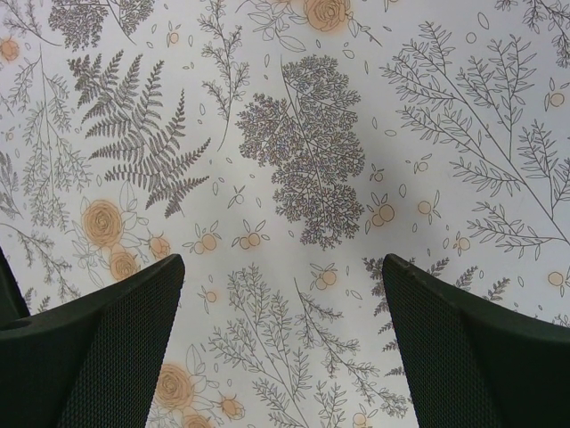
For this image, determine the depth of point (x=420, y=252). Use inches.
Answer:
I'd estimate 9 in.
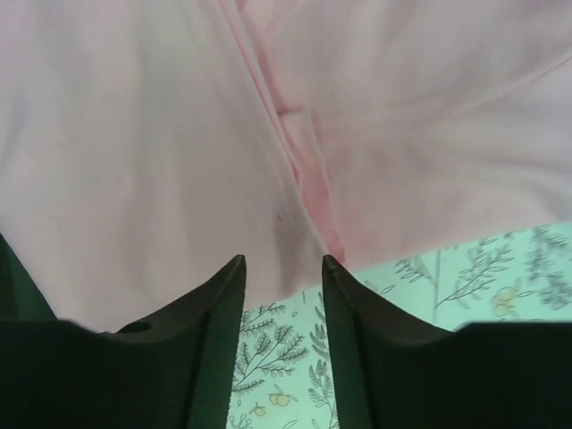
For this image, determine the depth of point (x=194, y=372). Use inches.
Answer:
I'd estimate 3 in.
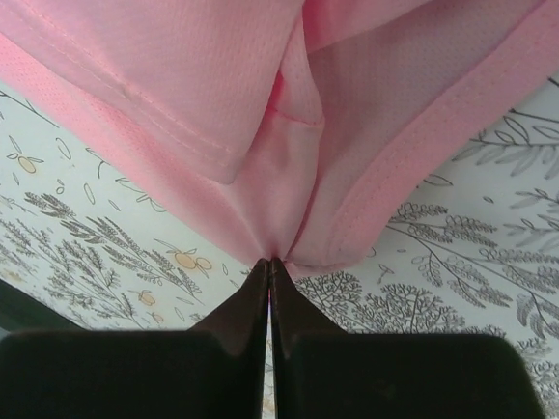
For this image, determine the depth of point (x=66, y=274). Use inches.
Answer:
I'd estimate 10 in.
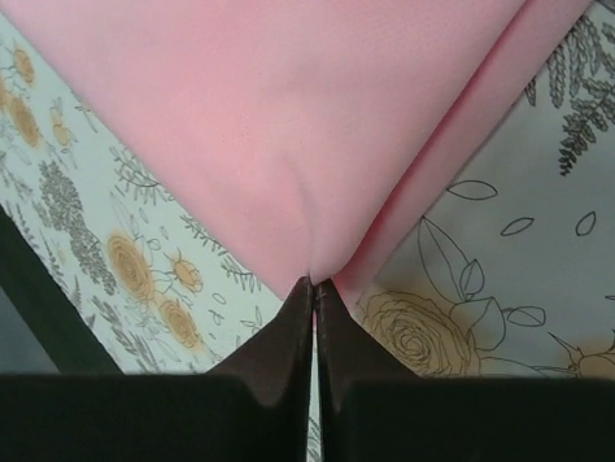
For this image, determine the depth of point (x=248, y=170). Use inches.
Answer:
I'd estimate 6 in.
